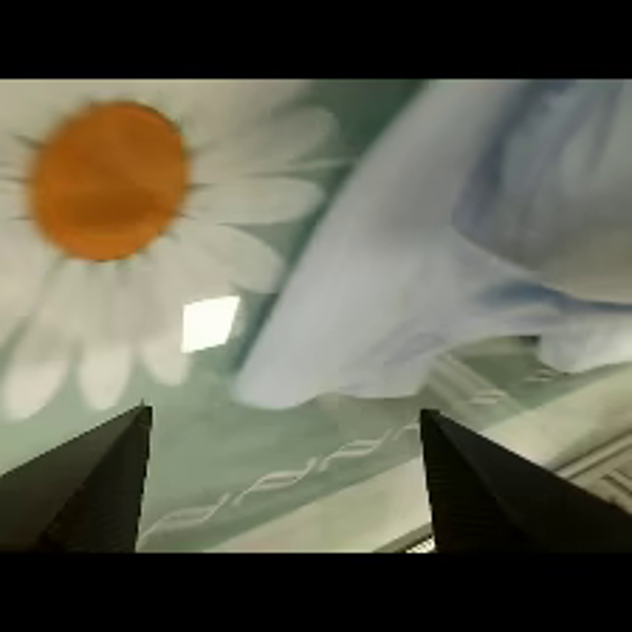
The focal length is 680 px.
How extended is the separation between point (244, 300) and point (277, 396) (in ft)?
0.134

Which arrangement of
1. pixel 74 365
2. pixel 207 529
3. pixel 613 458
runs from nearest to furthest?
pixel 74 365 → pixel 207 529 → pixel 613 458

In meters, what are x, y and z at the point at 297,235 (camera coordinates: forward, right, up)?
(0.201, 0.001, 0.027)

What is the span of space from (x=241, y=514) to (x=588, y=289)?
182 millimetres

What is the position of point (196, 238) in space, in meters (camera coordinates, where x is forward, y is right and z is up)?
(0.183, -0.027, 0.024)

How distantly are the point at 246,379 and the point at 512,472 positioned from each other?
0.129 metres

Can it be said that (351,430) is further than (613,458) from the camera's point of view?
No

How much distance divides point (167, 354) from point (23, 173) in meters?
0.064

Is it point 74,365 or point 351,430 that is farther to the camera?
point 351,430

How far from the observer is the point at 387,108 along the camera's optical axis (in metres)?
0.198

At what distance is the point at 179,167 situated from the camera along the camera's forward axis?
17.1 cm

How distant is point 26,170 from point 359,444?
16.2 centimetres

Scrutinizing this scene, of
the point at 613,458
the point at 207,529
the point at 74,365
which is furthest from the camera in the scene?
the point at 613,458

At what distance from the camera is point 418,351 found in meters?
0.257

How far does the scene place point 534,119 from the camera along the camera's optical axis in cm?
23.4

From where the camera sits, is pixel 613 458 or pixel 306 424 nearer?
pixel 306 424

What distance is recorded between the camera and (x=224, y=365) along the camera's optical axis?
0.680 feet

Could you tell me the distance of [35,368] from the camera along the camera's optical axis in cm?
17.2

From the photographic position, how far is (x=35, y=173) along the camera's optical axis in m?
0.153

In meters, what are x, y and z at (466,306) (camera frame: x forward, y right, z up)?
(0.260, 0.066, 0.008)

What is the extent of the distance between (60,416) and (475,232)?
0.153 m

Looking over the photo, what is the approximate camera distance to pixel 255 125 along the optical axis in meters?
0.178

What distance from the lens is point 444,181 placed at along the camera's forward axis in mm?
224
